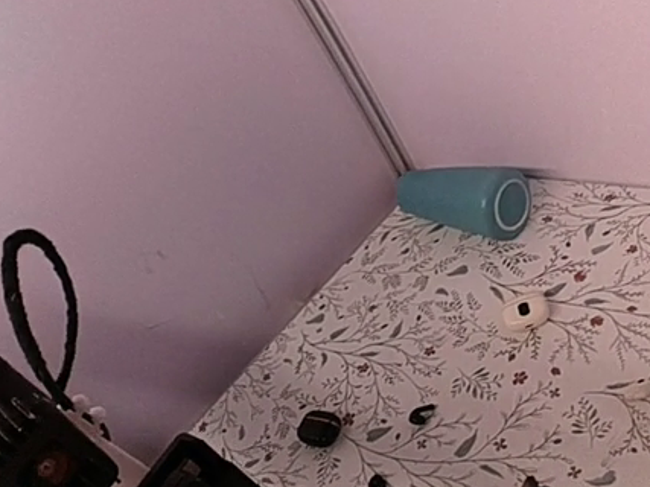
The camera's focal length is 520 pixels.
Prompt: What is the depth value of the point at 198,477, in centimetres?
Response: Approx. 20.6 centimetres

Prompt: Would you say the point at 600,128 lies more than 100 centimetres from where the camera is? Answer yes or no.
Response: No

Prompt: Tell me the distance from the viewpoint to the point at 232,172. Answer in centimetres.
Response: Approx. 79.3 centimetres

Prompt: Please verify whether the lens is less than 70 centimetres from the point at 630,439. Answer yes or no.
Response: Yes

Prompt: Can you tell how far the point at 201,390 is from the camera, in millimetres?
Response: Approx. 809 millimetres

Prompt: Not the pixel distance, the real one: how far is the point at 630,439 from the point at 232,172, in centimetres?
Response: Approx. 64.8 centimetres

